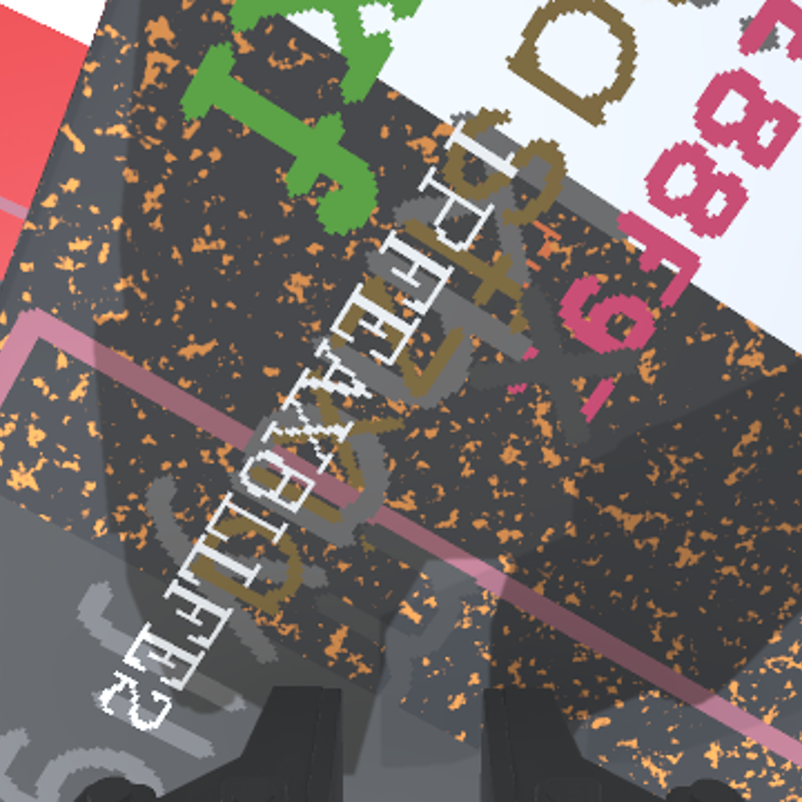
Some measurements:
the point at (x=241, y=558) forward distance from tips along the approach axis - 0.3 inches
the point at (x=241, y=558) side relative to gripper (left/right) - left
the point at (x=241, y=558) vertical displacement from gripper boresight, wrist camera - 1.0 inches up
